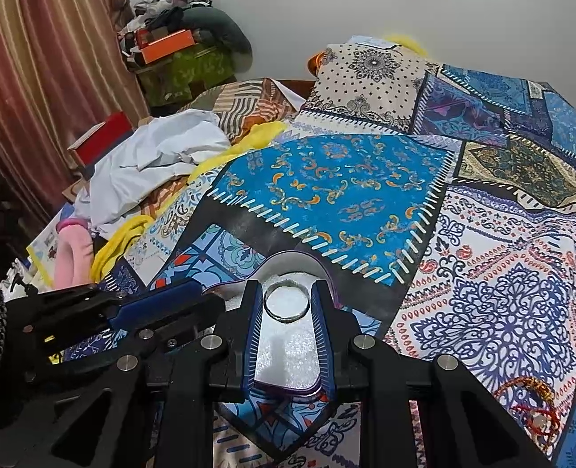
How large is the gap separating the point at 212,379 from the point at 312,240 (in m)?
0.177

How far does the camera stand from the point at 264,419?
146mm

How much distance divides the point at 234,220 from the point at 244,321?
6.92 inches

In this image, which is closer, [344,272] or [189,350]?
[189,350]

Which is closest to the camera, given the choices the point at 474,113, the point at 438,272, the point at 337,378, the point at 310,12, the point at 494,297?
the point at 337,378

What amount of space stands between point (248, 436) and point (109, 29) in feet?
6.327

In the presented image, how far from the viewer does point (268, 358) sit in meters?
0.157

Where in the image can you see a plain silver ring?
(285, 305)

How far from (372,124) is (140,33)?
4.818 feet

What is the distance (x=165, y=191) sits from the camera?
58.0 centimetres

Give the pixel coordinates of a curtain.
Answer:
[24, 61]

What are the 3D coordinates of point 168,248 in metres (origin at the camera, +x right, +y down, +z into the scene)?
(-0.133, 0.017, 0.288)

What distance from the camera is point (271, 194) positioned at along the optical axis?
10.35 inches

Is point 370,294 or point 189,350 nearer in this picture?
point 189,350

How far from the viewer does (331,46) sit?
50.2cm

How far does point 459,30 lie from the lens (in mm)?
810

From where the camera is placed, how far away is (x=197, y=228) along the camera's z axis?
27.2 cm

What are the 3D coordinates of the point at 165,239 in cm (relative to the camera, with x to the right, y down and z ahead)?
(-14.0, 0.7, 29.4)

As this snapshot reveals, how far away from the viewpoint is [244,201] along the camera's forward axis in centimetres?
26.4
